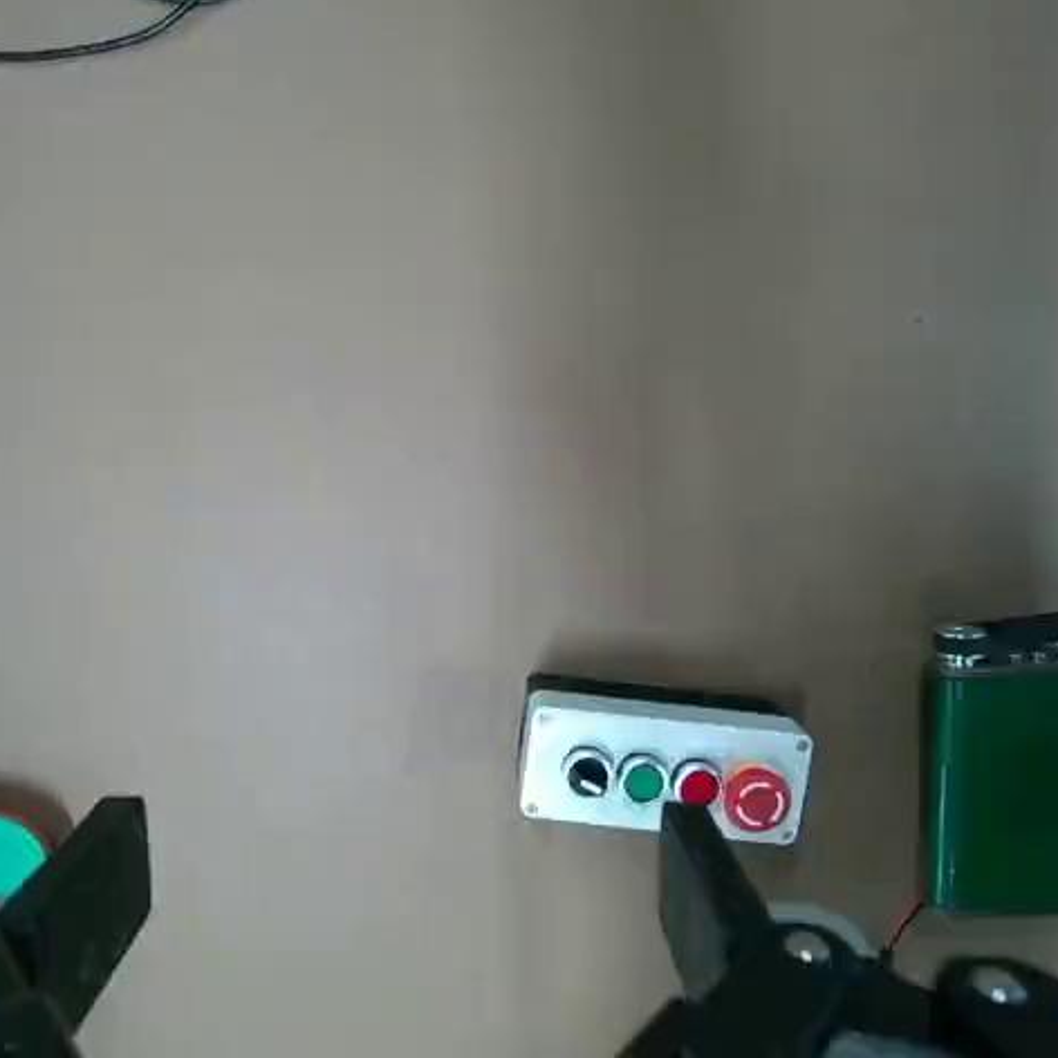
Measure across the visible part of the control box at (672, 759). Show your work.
Actual span ≈ 17.4 cm
Endpoints: (520, 744), (808, 774)
Span in pixels = √((808 - 520)² + (774 - 744)²) = 290 px
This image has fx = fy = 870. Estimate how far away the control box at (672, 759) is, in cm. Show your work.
Depth = focal length · actual span / span in pixels = 870 · 17.4 / 290 = 52.2 cm
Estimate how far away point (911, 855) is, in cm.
59.9
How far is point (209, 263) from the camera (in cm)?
55.2
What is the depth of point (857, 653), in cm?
58.0
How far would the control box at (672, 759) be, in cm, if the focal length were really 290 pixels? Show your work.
Depth = focal length · actual span / span in pixels = 290 · 17.4 / 290 = 17.4 cm
